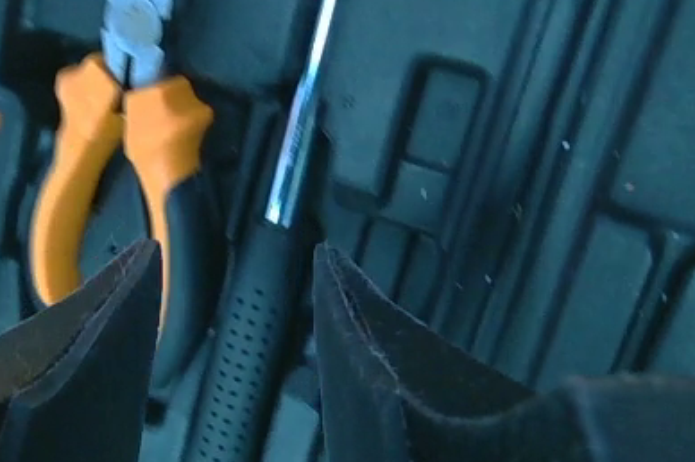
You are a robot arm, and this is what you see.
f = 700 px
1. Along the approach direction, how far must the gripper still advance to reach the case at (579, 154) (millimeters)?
12 millimeters
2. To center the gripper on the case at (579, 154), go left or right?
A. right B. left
A.
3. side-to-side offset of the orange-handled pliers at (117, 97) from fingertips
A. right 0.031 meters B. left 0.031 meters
B.
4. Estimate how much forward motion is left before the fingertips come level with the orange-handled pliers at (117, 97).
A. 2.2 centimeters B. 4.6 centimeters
B.
